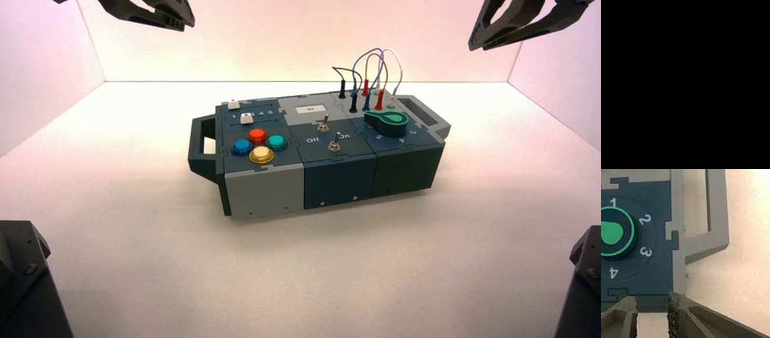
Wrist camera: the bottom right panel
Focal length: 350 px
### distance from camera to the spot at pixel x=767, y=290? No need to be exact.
38 cm.

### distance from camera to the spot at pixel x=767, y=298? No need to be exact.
38 cm.

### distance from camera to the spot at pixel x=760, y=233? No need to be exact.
39 cm.

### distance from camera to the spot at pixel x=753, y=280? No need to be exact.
38 cm.

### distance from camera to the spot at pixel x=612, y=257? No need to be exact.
28 cm.

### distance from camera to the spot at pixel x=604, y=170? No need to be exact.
31 cm.

